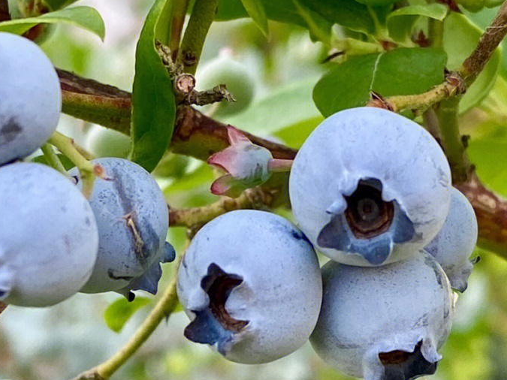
How far is the green leaf at pixel (153, 62) from me, looking through this camera?
(1) 17.3 centimetres (2) 9.0 centimetres
Answer: (1) 17.3 centimetres
How far is the blueberry at pixel (369, 187) from me, looking through this camera?
(1) 15.9 centimetres (2) 7.3 centimetres (3) 3.3 centimetres
Answer: (1) 15.9 centimetres
How far is the blueberry calyx crown at pixel (215, 311) from me, looking through this camera?
(1) 16.3 centimetres (2) 9.0 centimetres
Answer: (1) 16.3 centimetres
How far is the spot at pixel (351, 276) from me, looking through this camera?
(1) 10.3 centimetres (2) 6.5 centimetres (3) 4.1 centimetres (4) 16.4 centimetres
Answer: (4) 16.4 centimetres
How far is the spot at pixel (110, 257) from me, looking through this camera?
(1) 33.1 centimetres (2) 16.2 centimetres
Answer: (2) 16.2 centimetres
How far is the spot at pixel (20, 229) from me, looking through this camera?
(1) 14.7 centimetres (2) 71.2 centimetres (3) 32.4 centimetres (4) 6.7 centimetres
Answer: (1) 14.7 centimetres
Depth to the spot at pixel (357, 152), please.
(1) 15.7 centimetres (2) 22.7 centimetres (3) 32.7 centimetres (4) 47.2 centimetres
Answer: (1) 15.7 centimetres
